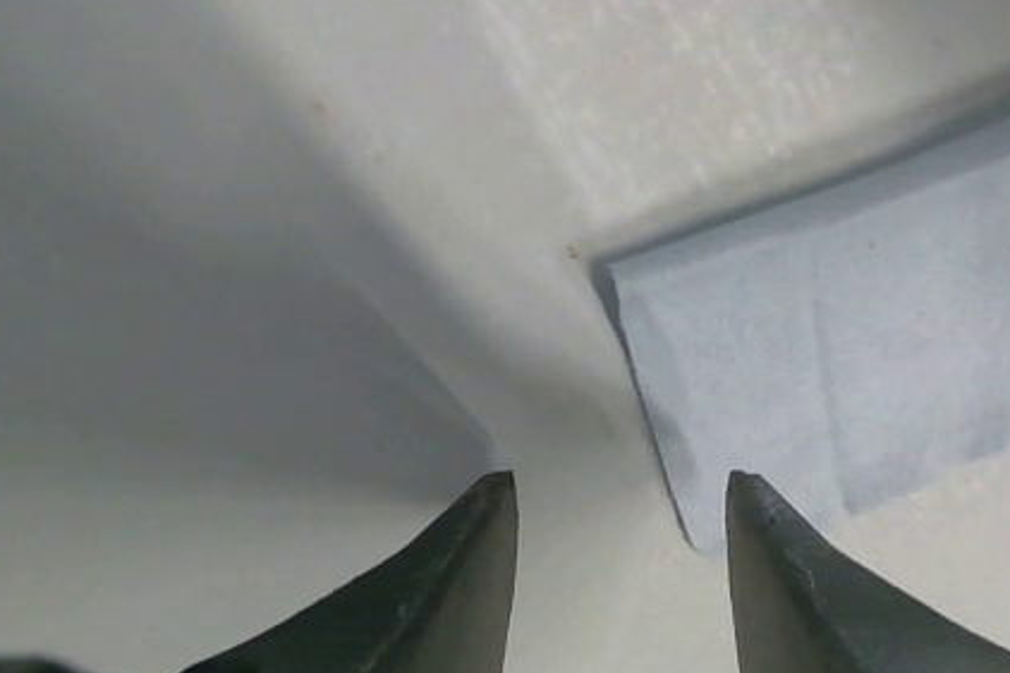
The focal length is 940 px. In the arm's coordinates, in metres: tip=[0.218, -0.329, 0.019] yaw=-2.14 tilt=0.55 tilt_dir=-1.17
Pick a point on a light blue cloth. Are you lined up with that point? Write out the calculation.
Light blue cloth: at (877, 331)
Going straight down, the gripper lands at: (601, 452)
Gap right in the picture ≈ 0.051 m
Gap up in the picture ≈ 0.015 m
Picture right, in the arm's axes = (cos(yaw), sin(yaw)) = (cos(-2.14), sin(-2.14)) = (-0.539, -0.842)
Picture up, in the arm's axes = (-sin(yaw), cos(yaw)) = (0.842, -0.539)
Move = gap right * picture right + gap up * picture up = 0.051 * (-0.539, -0.842) + 0.015 * (0.842, -0.539) = (-0.015, -0.051) m
Goal = tip + move = (0.218, -0.329) + (-0.015, -0.051) = (0.203, -0.380) m
Distance to move = sqrt((-0.015)^2 + (-0.051)^2) = 0.053 m
Lined up (within 0.02 m)? 0.053 >= 0.02, so no
